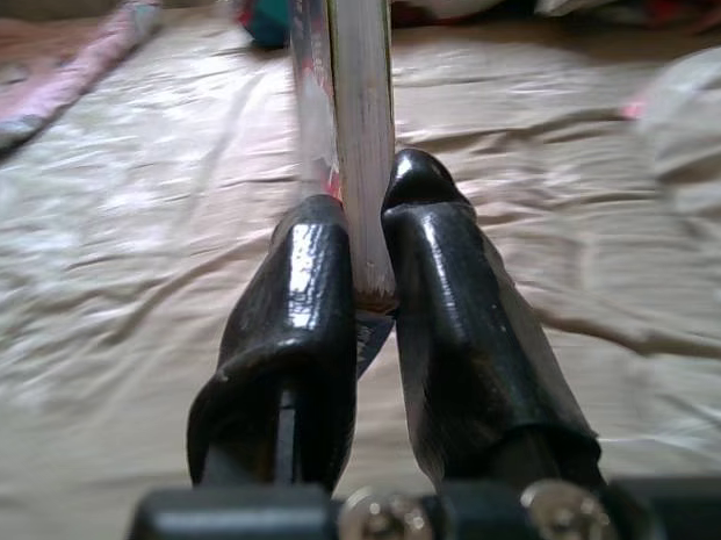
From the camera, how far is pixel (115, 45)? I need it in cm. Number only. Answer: 99.1
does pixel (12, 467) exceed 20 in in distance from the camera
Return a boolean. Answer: false
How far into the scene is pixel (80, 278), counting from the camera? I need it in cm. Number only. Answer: 50.4
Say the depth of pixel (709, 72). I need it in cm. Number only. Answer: 48.6
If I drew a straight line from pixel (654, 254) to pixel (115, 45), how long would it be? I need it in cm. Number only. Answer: 108.8
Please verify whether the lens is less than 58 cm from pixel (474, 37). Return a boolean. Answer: false
